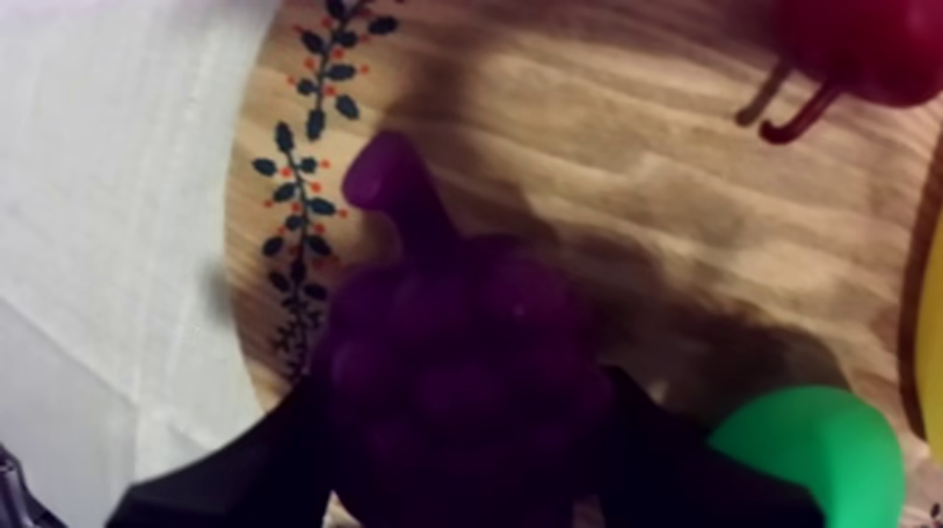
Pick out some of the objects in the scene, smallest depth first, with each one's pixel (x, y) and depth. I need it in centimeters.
1. red toy cherry: [883, 52], 8.7 cm
2. green plastic toy: [830, 443], 10.0 cm
3. round wooden board: [723, 267], 14.0 cm
4. white tablecloth: [121, 360], 18.3 cm

